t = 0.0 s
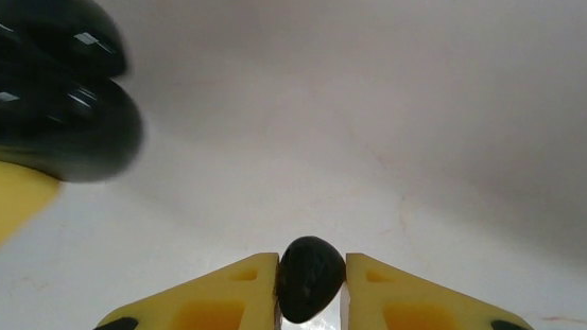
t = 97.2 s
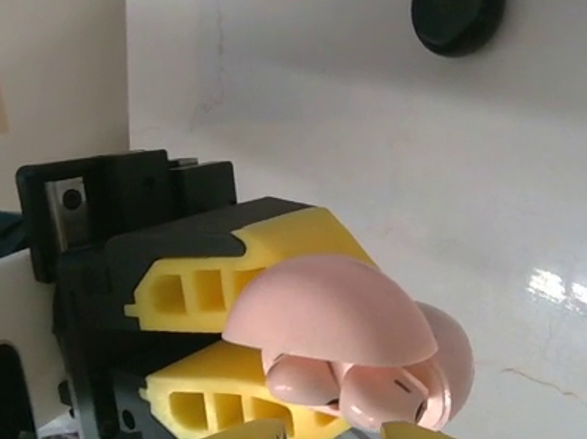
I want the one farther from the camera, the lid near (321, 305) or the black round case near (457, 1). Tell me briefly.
It's the black round case.
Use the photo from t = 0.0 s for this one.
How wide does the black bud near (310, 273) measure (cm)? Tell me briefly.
1.2 centimeters or so.
